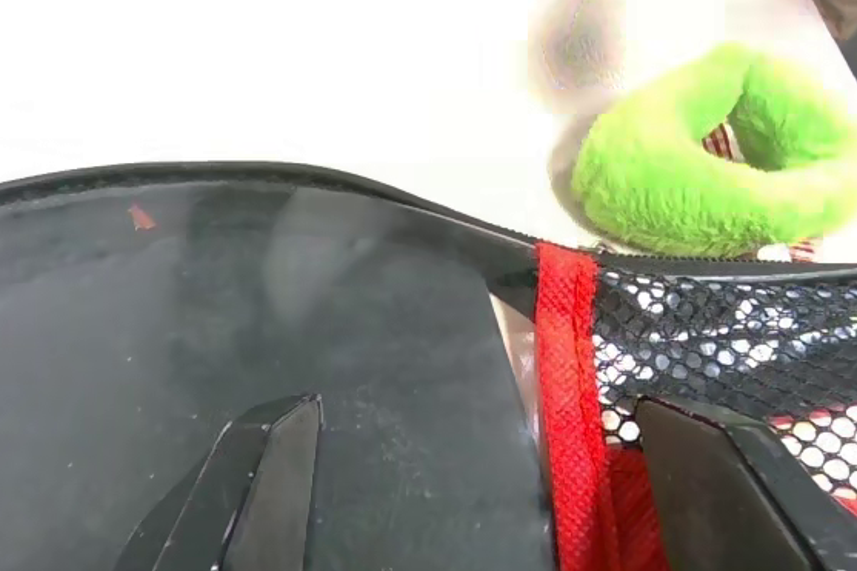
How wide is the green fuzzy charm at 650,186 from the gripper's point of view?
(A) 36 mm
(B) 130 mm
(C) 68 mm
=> C
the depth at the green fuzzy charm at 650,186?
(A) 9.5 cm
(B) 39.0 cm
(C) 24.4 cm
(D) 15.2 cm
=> D
